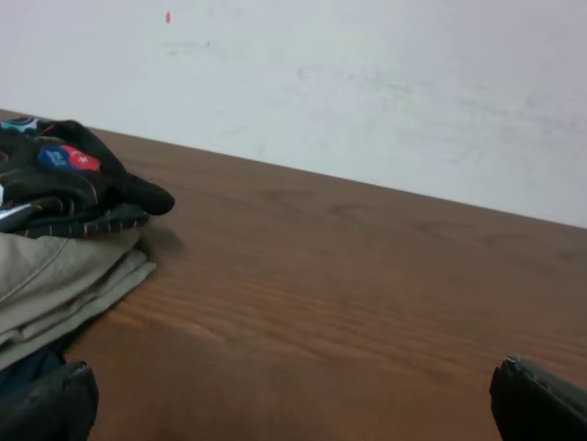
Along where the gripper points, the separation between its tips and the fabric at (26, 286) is 13.1cm.
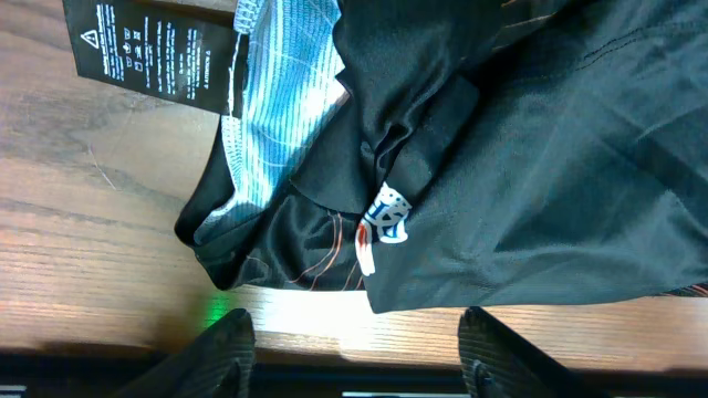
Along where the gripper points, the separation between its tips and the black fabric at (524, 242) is 5.7cm.
